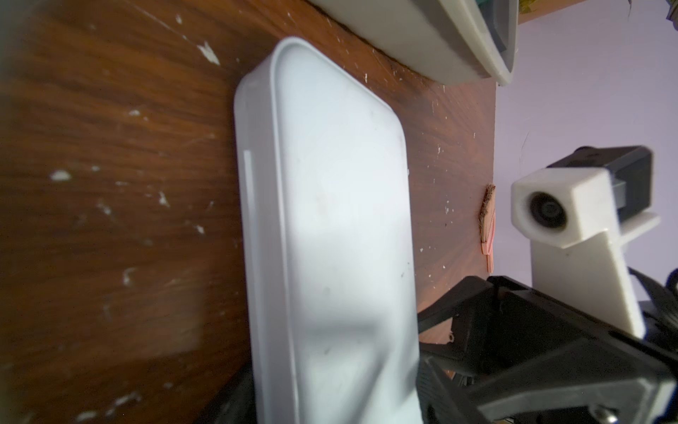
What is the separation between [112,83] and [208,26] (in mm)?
35

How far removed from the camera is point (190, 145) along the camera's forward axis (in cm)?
7.5

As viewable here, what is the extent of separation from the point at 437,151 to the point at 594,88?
1.721 feet

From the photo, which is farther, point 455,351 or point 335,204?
point 455,351

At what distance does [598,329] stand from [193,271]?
0.181 meters

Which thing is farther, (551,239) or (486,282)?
(486,282)

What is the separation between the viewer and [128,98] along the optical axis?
0.064 meters

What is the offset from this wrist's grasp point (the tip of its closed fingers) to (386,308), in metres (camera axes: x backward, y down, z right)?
(-0.013, -0.015, 0.022)

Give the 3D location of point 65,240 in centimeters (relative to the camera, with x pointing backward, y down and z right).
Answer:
(-5.6, 0.3, -6.4)

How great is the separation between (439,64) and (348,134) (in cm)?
13.9

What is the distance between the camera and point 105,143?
6.1 centimetres

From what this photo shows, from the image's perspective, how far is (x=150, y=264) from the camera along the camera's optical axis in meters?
0.068

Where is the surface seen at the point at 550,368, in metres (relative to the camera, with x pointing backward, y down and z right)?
(-0.102, 0.058, 0.091)

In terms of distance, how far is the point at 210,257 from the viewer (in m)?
0.081

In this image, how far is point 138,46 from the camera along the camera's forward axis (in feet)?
0.214

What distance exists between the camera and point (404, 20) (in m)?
0.120

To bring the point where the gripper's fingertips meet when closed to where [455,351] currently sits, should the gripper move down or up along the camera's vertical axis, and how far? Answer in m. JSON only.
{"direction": "down", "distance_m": 0.034}

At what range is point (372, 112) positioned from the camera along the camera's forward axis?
0.100m

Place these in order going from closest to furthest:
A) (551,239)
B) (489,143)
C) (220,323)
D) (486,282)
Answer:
(220,323) < (551,239) < (486,282) < (489,143)

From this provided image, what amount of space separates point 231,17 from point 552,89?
0.718 meters

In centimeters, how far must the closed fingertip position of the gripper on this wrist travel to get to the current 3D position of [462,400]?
4.4

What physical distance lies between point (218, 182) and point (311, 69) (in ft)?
0.153

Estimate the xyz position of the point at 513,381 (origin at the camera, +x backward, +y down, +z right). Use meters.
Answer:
(-0.101, 0.063, 0.075)

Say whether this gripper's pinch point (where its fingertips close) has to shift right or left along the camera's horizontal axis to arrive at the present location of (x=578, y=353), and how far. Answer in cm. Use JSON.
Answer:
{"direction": "right", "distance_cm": 10.5}

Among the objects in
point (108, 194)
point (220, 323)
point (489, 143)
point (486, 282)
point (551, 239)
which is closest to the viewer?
point (108, 194)

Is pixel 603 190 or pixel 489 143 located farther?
pixel 489 143

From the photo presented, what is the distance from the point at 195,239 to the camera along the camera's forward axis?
77 mm
